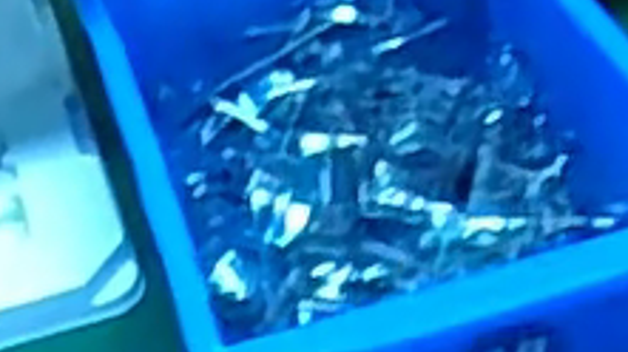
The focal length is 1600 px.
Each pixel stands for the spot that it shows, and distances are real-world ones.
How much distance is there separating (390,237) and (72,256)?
0.338 feet

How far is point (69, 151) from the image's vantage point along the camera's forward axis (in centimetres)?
49.8

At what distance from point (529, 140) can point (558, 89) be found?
16mm

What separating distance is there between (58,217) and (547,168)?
0.473 feet

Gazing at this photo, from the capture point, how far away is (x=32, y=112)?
0.516 metres

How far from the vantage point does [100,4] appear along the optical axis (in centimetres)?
45.9

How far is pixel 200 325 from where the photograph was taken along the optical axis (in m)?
0.346

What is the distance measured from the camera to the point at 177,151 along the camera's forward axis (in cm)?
47.6

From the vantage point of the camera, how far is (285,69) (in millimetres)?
476

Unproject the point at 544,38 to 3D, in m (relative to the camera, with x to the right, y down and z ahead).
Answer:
(0.065, -0.039, 0.451)

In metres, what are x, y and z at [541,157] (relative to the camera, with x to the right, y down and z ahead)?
(0.063, -0.005, 0.442)

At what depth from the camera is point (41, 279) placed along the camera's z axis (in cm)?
45.6

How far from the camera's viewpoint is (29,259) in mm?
466

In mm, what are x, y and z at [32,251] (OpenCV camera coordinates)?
(-82, 22, 470)

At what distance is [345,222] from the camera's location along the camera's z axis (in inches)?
16.00
